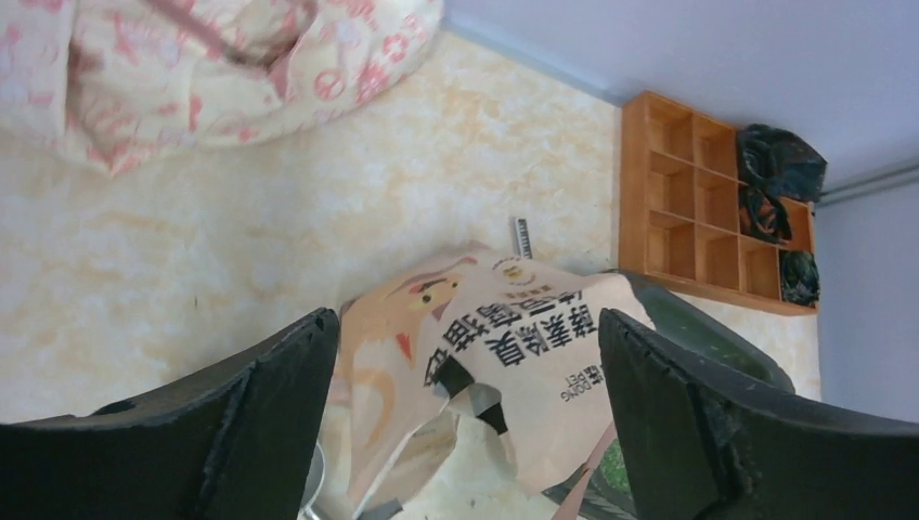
[INFO] jaw tip to the paper bag seen at column 483, row 319 distance: 169 millimetres
